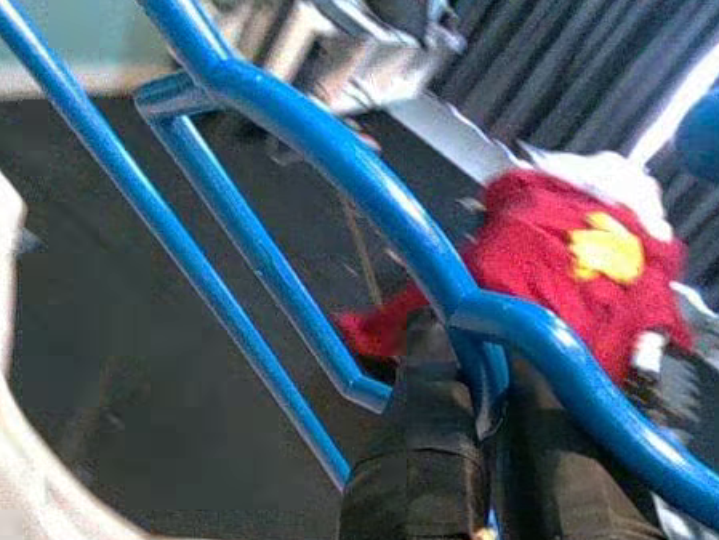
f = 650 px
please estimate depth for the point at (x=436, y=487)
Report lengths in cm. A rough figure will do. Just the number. 6
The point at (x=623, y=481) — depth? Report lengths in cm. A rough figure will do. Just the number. 6
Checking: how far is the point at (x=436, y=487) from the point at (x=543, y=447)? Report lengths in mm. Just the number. 13
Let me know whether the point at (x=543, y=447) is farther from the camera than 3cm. Yes
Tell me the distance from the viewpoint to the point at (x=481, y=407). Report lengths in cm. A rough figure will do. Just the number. 7
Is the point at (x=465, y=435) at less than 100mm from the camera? Yes
